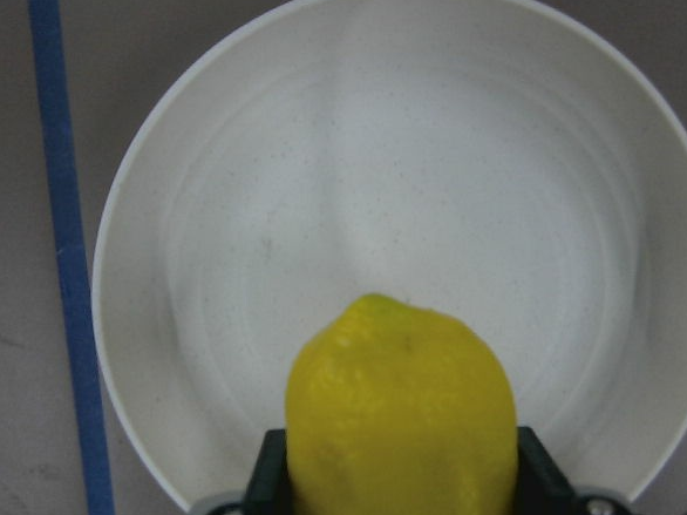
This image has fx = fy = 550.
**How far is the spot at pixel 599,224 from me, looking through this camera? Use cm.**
I'd say 18.9 centimetres.

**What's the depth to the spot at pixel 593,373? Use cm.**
The depth is 19.6 centimetres.

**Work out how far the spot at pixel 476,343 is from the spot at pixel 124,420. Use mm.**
Straight line: 111 millimetres.

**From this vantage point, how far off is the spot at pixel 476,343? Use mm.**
152 millimetres, roughly.

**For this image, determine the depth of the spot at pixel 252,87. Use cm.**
Depth: 17.5 centimetres.

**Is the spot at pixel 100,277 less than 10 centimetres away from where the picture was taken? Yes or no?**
No

